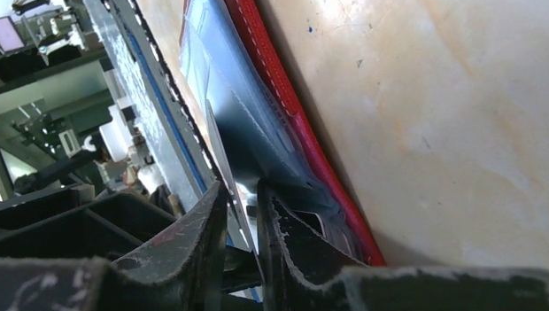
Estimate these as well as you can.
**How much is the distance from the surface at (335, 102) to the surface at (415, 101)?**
2.6 centimeters

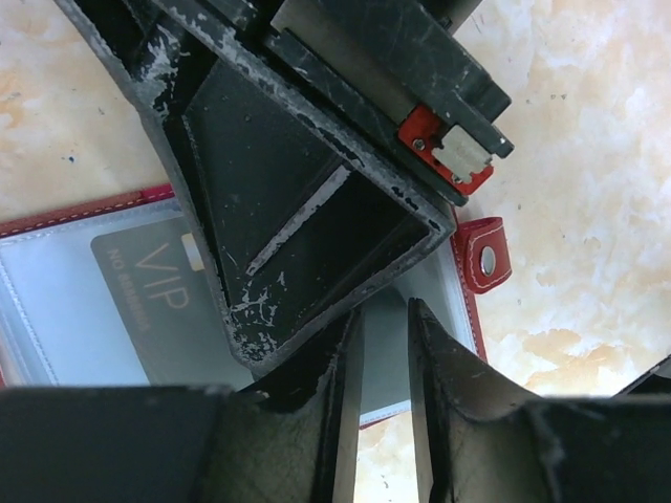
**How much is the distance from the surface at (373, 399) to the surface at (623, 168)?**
15.0 centimeters

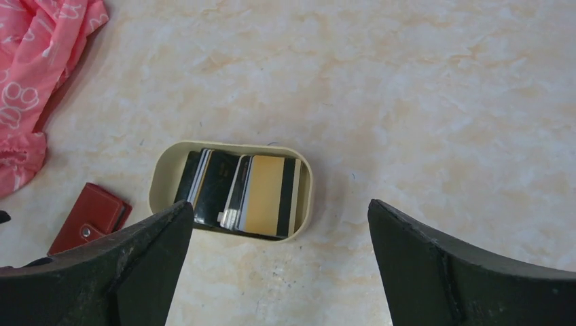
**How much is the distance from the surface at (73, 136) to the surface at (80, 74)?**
10.7 centimeters

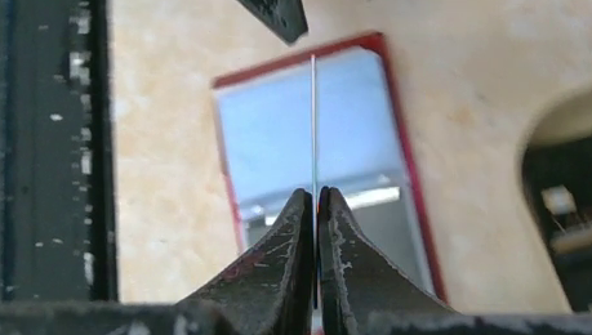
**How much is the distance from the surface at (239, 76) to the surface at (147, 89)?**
6.3 centimeters

